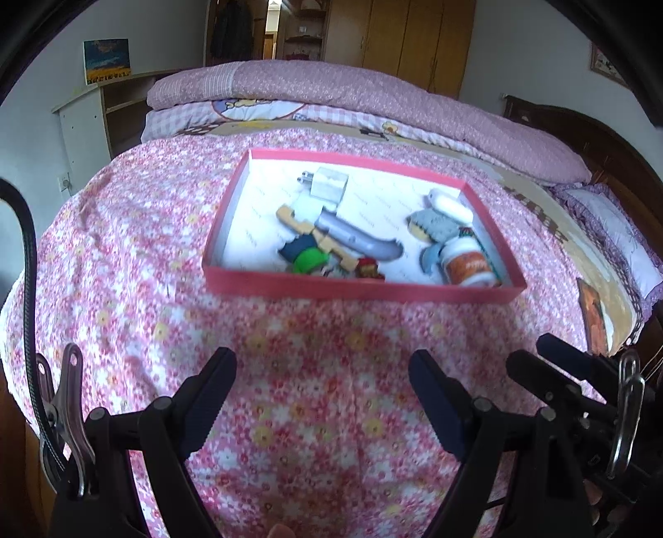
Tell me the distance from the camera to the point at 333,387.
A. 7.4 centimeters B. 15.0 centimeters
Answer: B.
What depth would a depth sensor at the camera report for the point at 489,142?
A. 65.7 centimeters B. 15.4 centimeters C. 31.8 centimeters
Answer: A.
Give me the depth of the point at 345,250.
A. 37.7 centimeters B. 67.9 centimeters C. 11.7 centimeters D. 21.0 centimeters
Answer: D.
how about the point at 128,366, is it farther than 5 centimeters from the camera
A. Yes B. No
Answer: A.
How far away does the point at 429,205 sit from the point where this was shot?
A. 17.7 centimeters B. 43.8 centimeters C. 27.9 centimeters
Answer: C.
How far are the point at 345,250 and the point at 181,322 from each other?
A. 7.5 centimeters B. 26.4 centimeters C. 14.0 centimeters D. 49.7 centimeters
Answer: C.
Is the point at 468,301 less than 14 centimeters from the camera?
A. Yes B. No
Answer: B.
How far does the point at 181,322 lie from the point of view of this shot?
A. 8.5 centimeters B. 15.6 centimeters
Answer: B.
